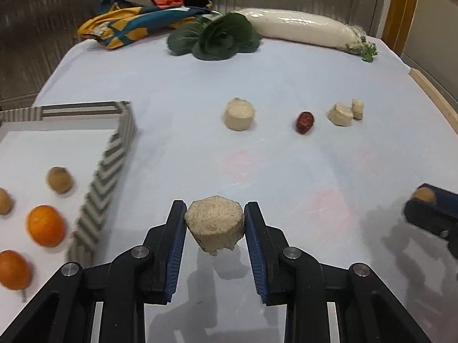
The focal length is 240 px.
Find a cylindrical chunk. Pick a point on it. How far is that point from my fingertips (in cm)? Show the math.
Where the fingertips would meet: pixel (213, 214), depth ≈ 13.1 cm
Cylindrical chunk: pixel (215, 229), depth ≈ 10.3 cm
Forward = object depth - fingertip depth = 10.3 - 13.1 = -2.8 cm
Right of the fingertips ≈ 0.1 cm
Down from the fingertips ≈ -0.1 cm
Distance = √(forward² + right² + down²) = √((-2.8)² + 0.1² + (-0.1)²) = 2.8 cm
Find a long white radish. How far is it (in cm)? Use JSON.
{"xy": [305, 27], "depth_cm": 41.0}
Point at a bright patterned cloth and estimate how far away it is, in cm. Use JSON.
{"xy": [149, 8], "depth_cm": 42.1}
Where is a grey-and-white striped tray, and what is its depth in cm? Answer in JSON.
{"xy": [110, 153], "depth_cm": 18.1}
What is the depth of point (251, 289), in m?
0.138
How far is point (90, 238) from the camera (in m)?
0.143
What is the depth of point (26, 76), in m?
0.667
